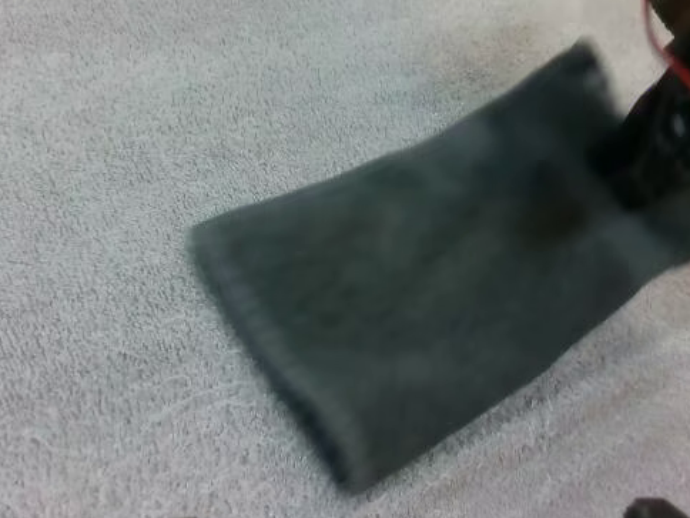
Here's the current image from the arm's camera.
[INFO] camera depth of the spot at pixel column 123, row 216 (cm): 36.1
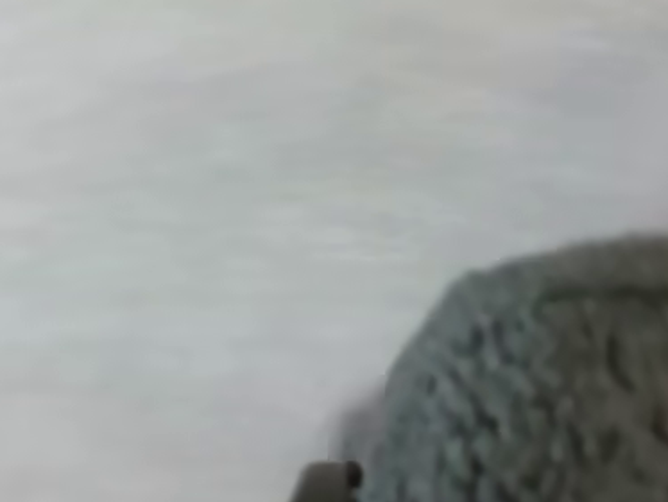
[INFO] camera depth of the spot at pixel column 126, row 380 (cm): 37.5
